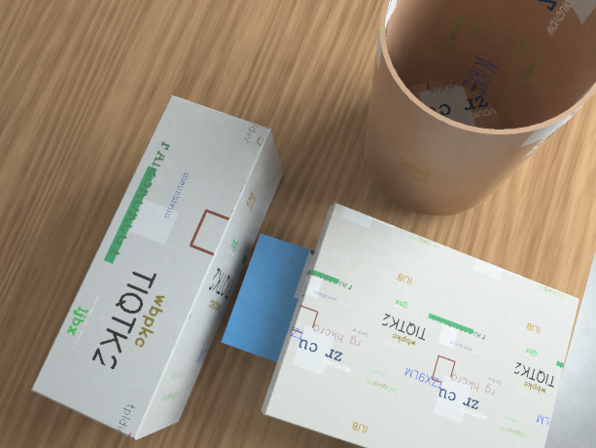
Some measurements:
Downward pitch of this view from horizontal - 76 deg
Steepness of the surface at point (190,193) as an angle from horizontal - 0 deg
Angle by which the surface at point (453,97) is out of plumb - 90 deg
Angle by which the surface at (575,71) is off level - 90 deg
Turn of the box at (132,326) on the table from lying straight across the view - 68 deg
